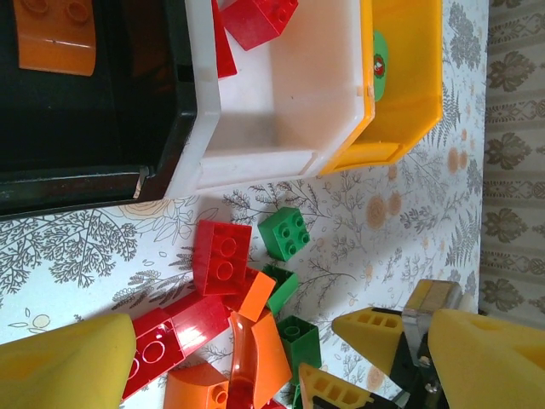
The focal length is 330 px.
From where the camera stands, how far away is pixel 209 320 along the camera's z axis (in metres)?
0.224

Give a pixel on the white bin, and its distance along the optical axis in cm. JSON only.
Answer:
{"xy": [281, 95], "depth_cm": 25.6}

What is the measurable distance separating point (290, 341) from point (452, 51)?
464 mm

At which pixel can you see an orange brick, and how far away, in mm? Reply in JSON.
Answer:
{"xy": [55, 35], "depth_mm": 157}

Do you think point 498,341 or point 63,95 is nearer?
point 498,341

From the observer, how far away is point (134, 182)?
0.538 ft

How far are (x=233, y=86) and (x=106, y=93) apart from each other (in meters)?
0.088

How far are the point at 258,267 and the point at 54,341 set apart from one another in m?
0.200

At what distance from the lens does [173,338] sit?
7.93 inches

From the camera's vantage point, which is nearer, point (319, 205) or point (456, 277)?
point (319, 205)

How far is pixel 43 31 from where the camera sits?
0.154 metres

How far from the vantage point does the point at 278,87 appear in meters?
0.256

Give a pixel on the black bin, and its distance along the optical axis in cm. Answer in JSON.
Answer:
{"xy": [94, 112], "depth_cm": 18.2}

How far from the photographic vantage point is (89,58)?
17.0 cm

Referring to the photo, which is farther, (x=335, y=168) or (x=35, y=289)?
(x=335, y=168)

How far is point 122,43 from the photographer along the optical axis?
161 millimetres

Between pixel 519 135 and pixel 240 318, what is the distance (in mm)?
616

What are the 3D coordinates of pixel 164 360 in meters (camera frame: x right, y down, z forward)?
(-0.067, 0.094, 0.199)

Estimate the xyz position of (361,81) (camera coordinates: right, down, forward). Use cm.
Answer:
(5.5, -7.9, 21.1)

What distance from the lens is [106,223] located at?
0.193m
